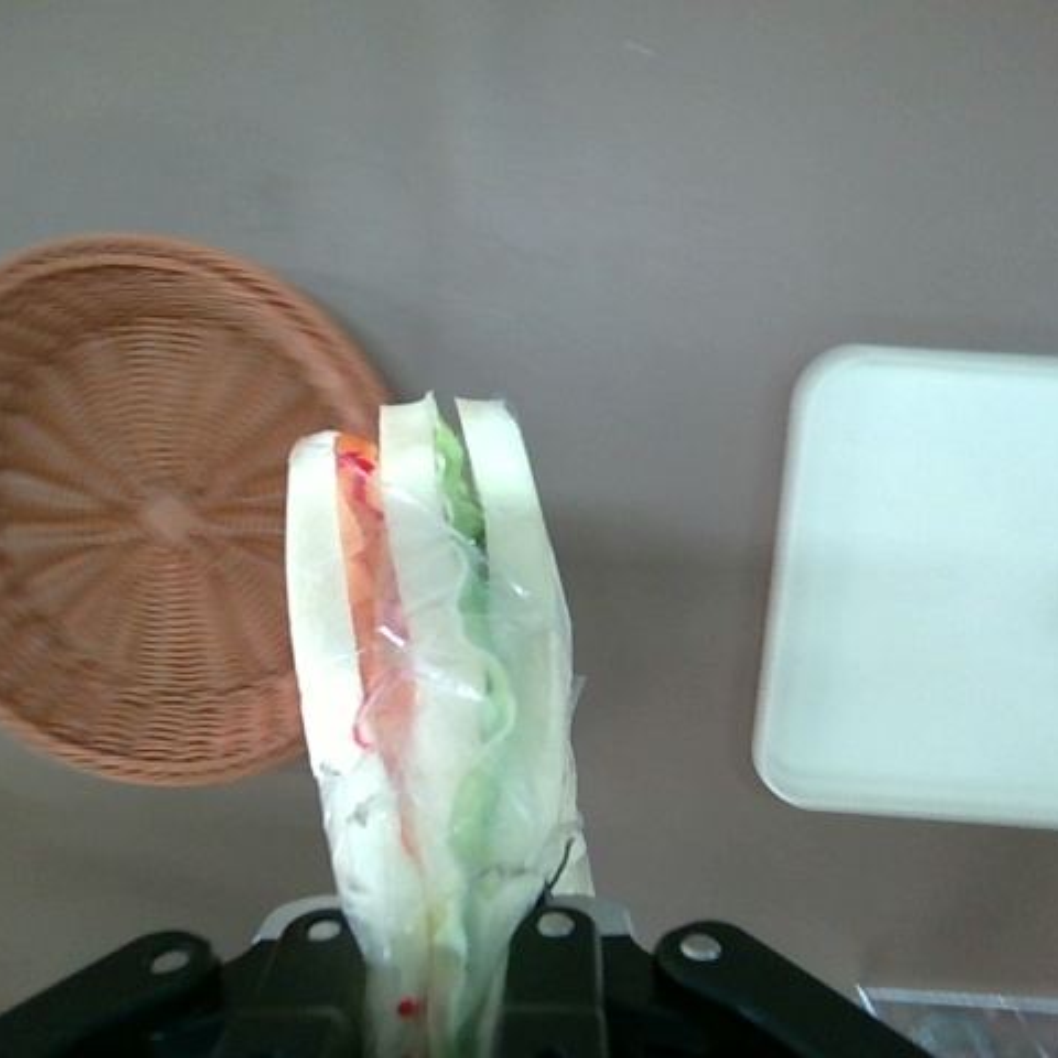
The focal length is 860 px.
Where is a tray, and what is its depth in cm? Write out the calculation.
Pixel: (992, 596)
Edge pixels: (980, 820), (1008, 356)
Size in the image = sqrt((1008 - 980)^2 + (820 - 356)^2) = 465 px
Physical size ≈ 27.1 cm
Distance from the camera = focal length * physical size / size in the image = 860 * 27.1 / 465 = 50.1 cm
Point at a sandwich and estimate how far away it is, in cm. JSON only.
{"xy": [430, 662], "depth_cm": 14.1}
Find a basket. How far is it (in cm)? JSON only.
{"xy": [89, 508], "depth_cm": 49.1}
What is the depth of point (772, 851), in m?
0.52
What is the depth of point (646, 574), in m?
0.49
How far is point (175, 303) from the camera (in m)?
0.46
